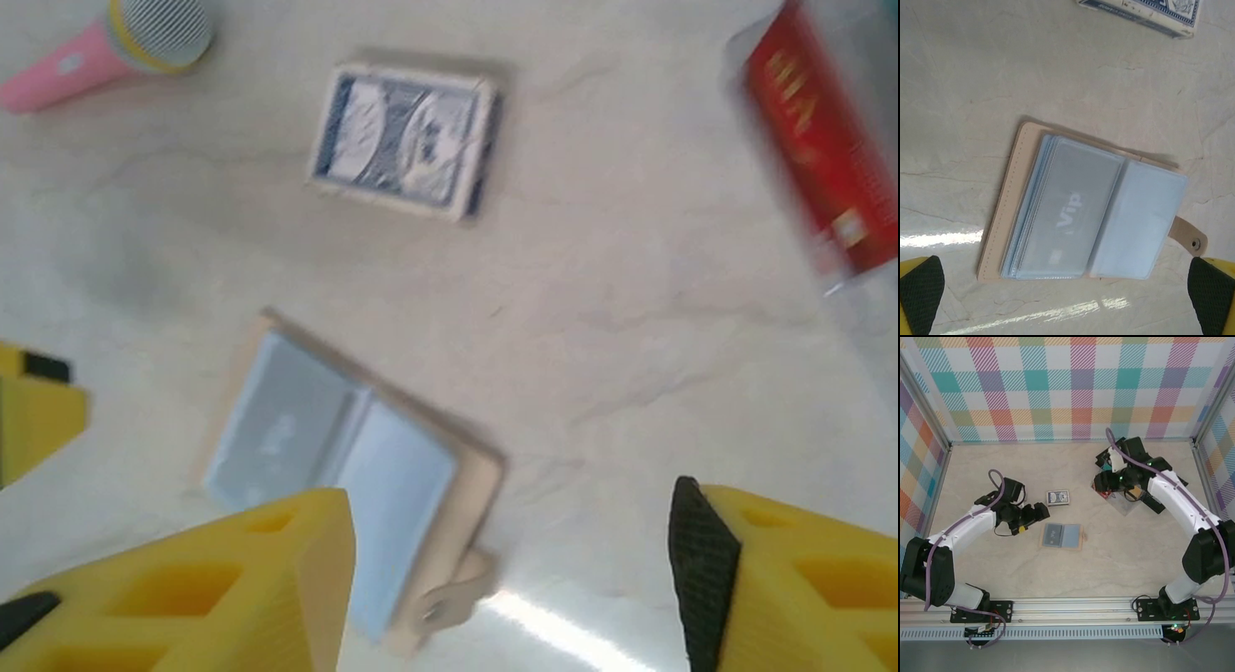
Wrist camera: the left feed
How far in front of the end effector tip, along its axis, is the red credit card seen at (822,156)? Projected onto the approach axis, the distance from the fingertips to the red credit card seen at (822,156) comes to 15.3 cm.
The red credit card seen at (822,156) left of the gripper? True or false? false
